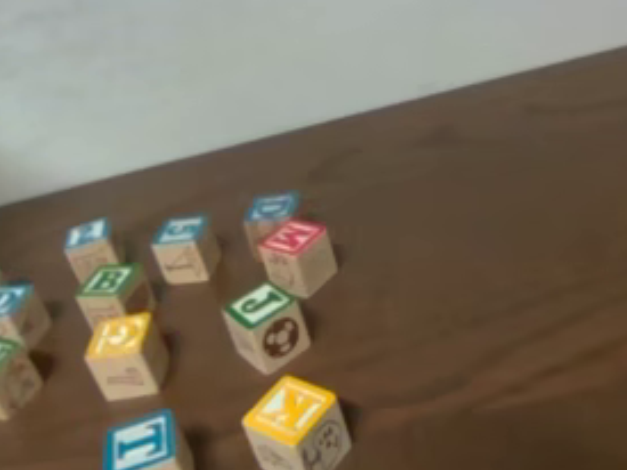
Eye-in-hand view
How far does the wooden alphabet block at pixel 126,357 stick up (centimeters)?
3.2
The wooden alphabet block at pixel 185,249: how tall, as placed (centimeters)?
3.2
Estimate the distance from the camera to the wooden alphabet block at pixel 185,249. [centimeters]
44.7
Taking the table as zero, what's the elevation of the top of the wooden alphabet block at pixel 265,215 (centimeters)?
3.2
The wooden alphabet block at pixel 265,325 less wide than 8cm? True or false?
True
